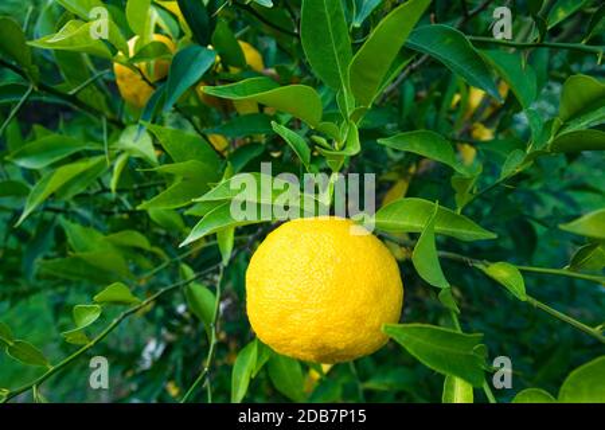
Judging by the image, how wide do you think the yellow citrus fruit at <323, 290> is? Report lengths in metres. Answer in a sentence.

The breadth of the yellow citrus fruit at <323, 290> is about 0.076 m.

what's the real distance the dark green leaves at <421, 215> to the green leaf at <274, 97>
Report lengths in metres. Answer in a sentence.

As the crow flies, the dark green leaves at <421, 215> to the green leaf at <274, 97> is 0.090 m.

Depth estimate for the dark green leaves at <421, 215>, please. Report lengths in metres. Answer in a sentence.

The dark green leaves at <421, 215> appear at a camera distance of 0.456 m.

